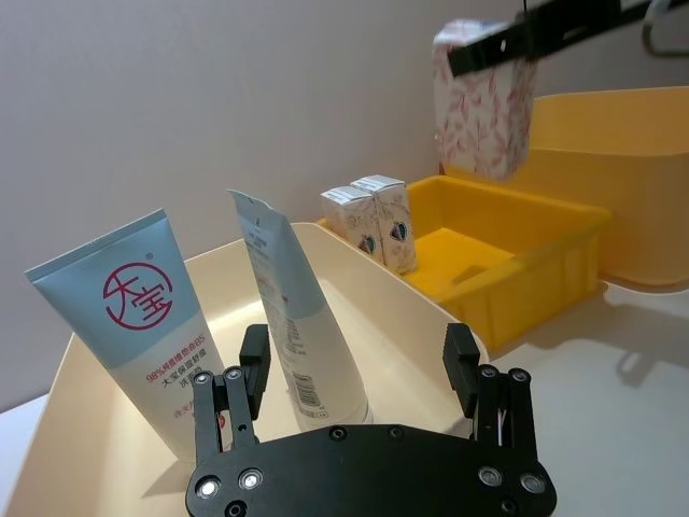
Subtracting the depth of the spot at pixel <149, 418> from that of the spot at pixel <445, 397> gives 43 mm.
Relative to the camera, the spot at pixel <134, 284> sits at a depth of 238 mm.
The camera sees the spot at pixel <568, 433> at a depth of 252 mm.
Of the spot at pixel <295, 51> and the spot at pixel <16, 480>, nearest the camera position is the spot at pixel <16, 480>.
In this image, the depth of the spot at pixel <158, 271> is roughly 248 mm.
